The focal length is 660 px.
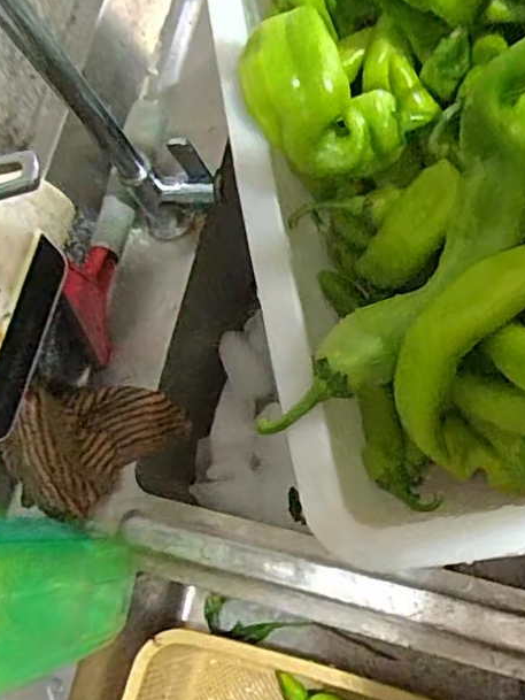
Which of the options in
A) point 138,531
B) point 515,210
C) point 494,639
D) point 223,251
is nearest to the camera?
point 515,210

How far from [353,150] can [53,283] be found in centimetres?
16.8

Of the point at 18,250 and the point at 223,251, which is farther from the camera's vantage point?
the point at 223,251

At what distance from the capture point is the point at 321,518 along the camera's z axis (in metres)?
0.29

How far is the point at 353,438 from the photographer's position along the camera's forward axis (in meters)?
0.37

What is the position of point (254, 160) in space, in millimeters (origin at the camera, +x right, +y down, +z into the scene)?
(-4, -99, 348)

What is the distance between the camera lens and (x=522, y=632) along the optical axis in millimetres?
387

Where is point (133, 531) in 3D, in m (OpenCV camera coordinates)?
(-0.087, 0.123, 0.444)

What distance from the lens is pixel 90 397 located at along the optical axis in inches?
18.33

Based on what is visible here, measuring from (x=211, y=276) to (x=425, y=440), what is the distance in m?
0.34

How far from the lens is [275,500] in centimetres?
52.7

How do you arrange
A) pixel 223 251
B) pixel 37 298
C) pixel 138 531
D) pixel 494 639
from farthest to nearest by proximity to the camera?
pixel 223 251 > pixel 138 531 > pixel 494 639 > pixel 37 298

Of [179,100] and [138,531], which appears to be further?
[179,100]

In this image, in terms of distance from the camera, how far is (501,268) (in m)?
0.28

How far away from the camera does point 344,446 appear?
36.4cm

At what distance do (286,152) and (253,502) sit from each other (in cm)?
29.4

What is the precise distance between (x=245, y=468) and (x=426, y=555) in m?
0.27

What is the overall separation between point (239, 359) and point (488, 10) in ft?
1.11

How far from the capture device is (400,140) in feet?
1.13

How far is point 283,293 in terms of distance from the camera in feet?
1.06

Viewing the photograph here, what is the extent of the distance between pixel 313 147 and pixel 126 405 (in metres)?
0.23

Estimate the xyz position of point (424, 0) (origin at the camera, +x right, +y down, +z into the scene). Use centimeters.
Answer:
(8.5, -18.3, 35.1)

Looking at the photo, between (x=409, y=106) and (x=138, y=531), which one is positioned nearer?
(x=409, y=106)
